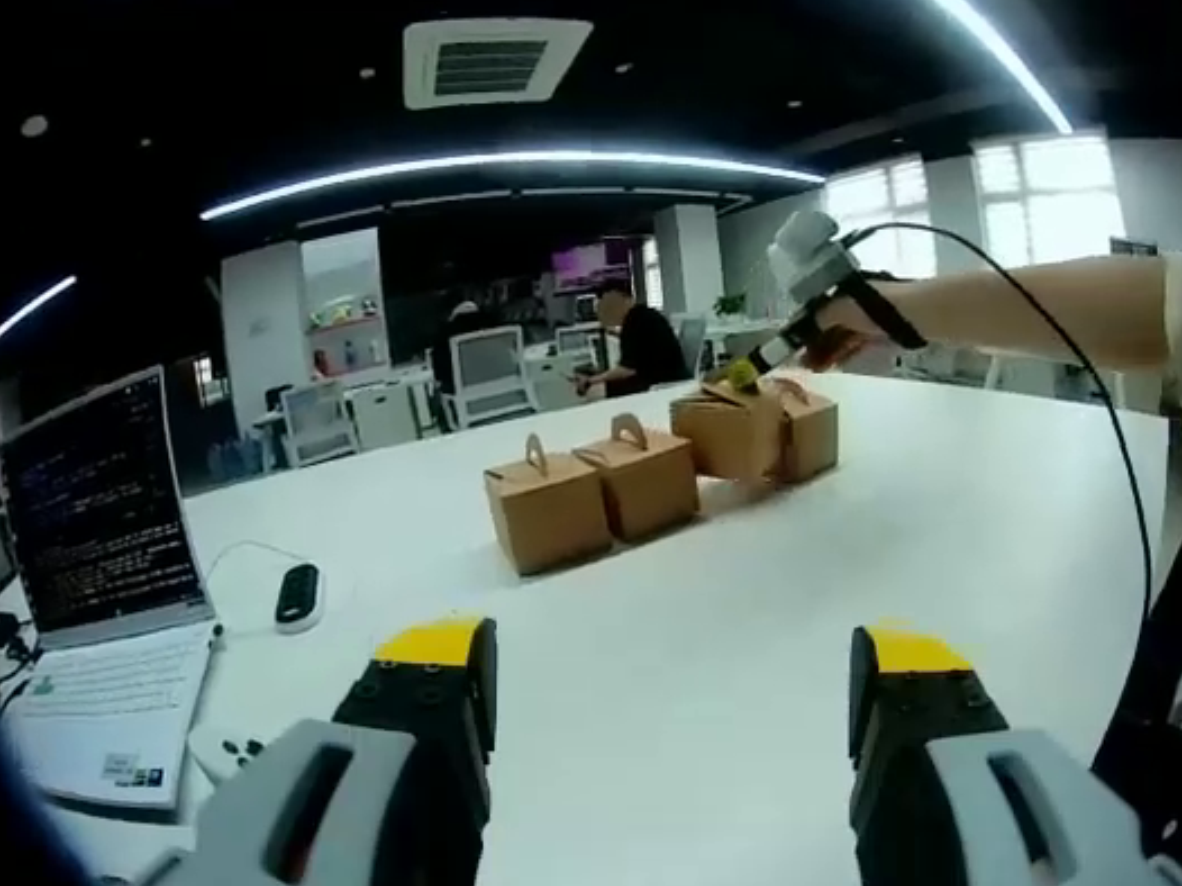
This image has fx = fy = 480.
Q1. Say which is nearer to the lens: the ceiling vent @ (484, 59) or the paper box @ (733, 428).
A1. The paper box

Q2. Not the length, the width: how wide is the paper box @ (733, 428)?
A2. 11.9cm

